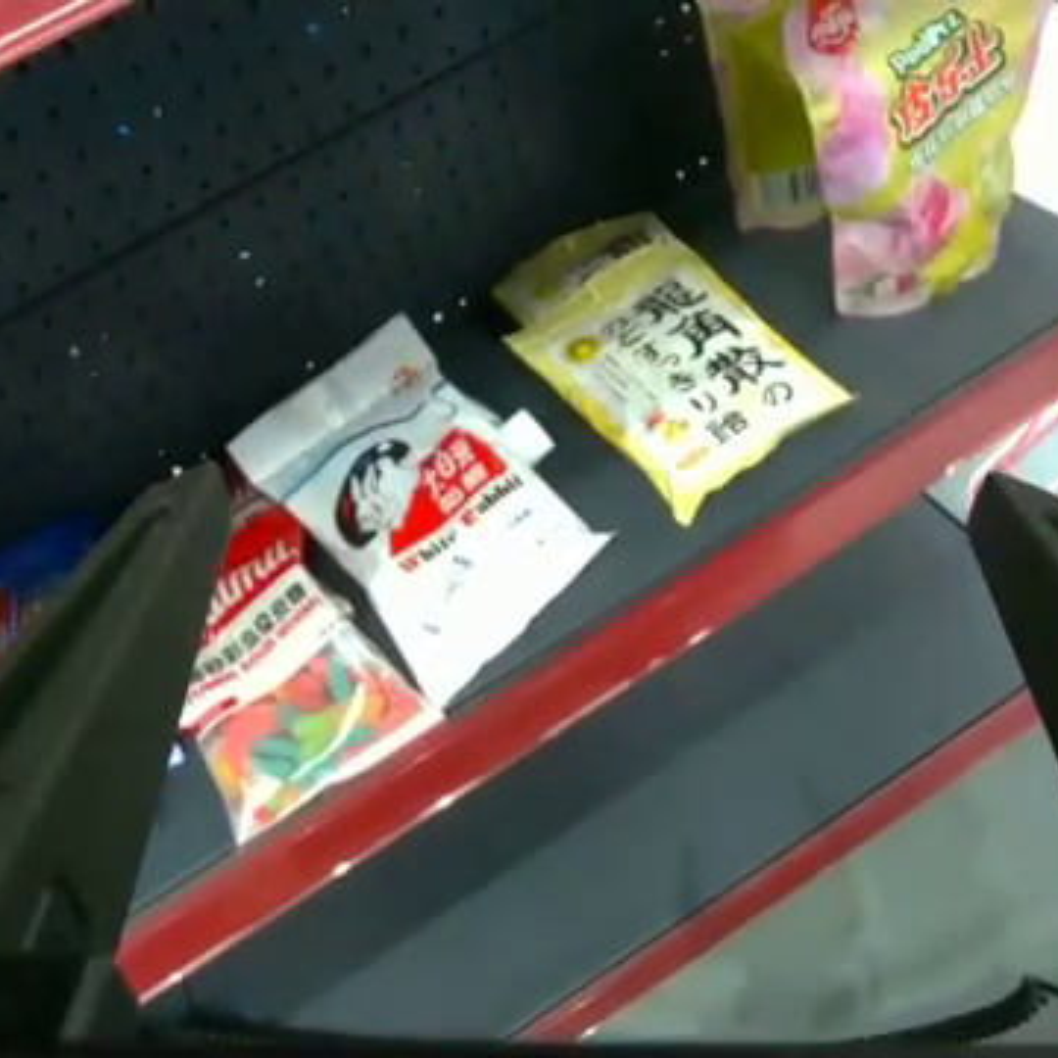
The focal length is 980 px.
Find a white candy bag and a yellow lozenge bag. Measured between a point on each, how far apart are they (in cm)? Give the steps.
White candy bag: pixel (380, 456), depth ≈ 59.5 cm
Yellow lozenge bag: pixel (656, 351), depth ≈ 61.6 cm
Difference in the image plane ≈ 18.5 cm
Depth difference = 61.6 - 59.5 = 2.1 cm
Total distance = sqrt(difference in the image plane^2 + depth difference^2) = sqrt(18.5^2 + 2.1^2) = 18.6 cm
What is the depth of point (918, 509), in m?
0.986
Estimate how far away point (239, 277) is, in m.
0.628
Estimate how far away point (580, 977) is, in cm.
83.0
